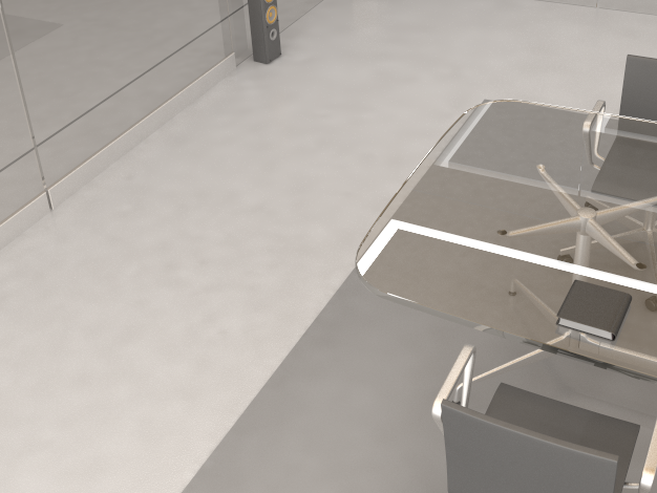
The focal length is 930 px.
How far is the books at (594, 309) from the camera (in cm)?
261.4
